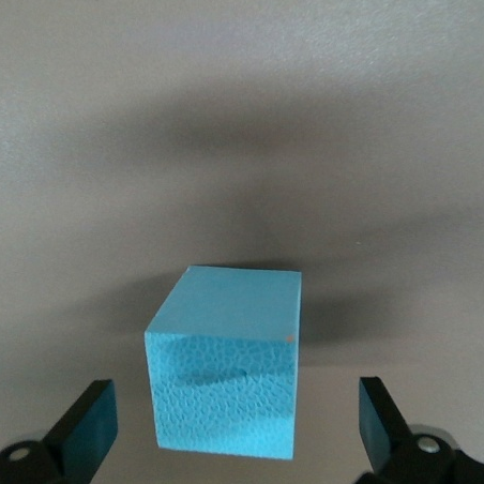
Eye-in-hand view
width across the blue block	5.9 centimetres
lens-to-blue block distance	15.9 centimetres
